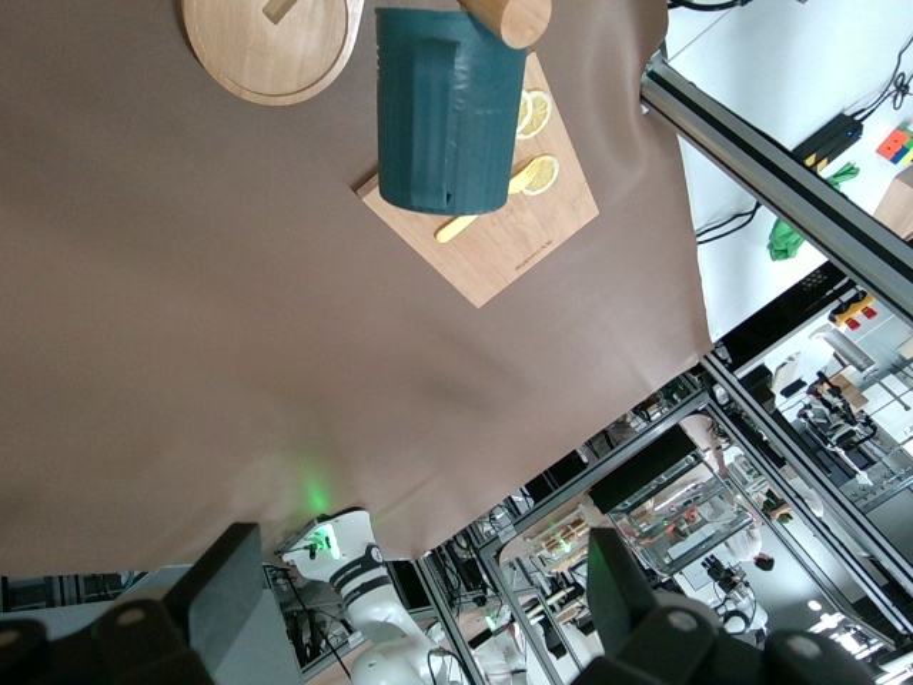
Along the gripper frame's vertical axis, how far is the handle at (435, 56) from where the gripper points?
Up 18.3 centimetres
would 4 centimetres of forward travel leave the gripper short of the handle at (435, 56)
Yes
